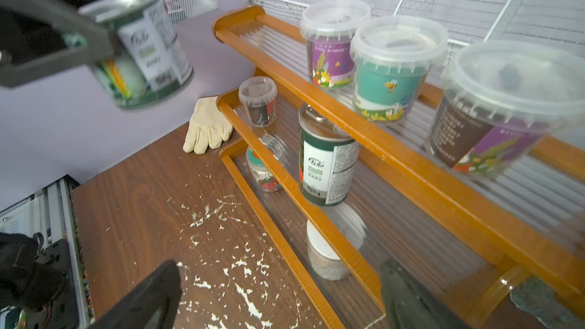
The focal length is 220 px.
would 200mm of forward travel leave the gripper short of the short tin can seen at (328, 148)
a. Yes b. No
b
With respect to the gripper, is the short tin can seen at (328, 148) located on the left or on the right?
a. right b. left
a
